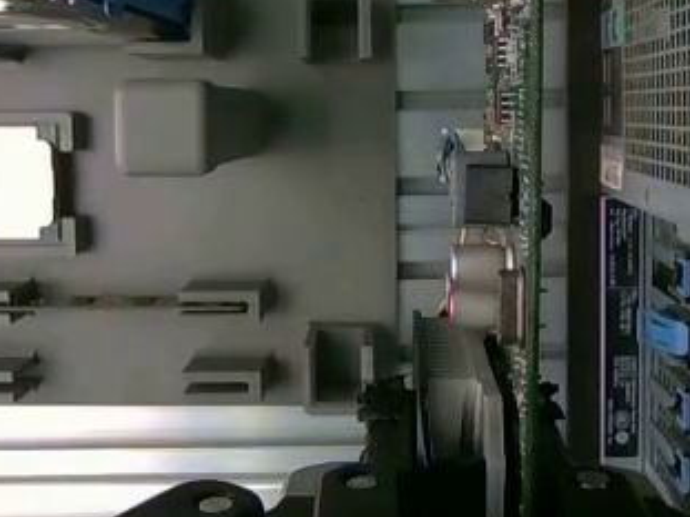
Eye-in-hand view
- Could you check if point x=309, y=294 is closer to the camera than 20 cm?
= No.
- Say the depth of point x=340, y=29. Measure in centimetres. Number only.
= 36.7
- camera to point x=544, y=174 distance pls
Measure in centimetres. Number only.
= 39.7
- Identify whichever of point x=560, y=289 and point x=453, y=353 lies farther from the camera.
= point x=560, y=289
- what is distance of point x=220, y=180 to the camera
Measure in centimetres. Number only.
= 40.6
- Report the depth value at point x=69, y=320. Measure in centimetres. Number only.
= 42.0
